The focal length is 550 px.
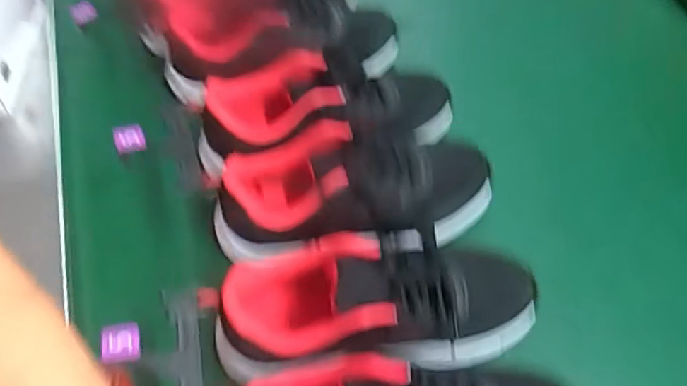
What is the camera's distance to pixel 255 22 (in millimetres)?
554

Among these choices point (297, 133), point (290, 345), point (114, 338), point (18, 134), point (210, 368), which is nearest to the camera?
point (114, 338)

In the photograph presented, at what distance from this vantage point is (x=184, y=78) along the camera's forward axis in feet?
1.915

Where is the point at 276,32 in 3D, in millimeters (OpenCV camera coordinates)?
(-67, -160, 550)

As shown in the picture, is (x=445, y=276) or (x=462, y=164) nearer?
(x=445, y=276)

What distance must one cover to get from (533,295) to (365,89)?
23.3 centimetres

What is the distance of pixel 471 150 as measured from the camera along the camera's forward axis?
0.535m

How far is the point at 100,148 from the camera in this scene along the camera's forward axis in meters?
0.577

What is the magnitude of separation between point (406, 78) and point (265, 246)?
245 mm

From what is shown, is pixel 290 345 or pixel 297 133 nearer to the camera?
pixel 290 345

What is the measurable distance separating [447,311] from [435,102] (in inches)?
9.44

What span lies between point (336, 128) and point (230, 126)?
0.097 metres

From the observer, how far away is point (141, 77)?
0.585m

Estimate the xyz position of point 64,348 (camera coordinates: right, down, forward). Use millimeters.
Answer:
(-128, 71, 253)

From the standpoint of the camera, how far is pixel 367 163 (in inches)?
18.43

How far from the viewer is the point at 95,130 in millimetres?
584

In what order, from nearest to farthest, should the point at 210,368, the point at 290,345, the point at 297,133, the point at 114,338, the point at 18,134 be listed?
the point at 114,338, the point at 290,345, the point at 210,368, the point at 297,133, the point at 18,134

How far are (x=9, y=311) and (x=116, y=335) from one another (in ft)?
0.430

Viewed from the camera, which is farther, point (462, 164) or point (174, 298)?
point (462, 164)

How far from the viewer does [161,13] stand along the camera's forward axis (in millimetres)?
557

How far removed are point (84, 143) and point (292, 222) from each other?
11.01 inches

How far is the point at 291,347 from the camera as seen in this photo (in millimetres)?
395

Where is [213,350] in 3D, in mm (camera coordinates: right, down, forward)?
(-103, 124, 436)
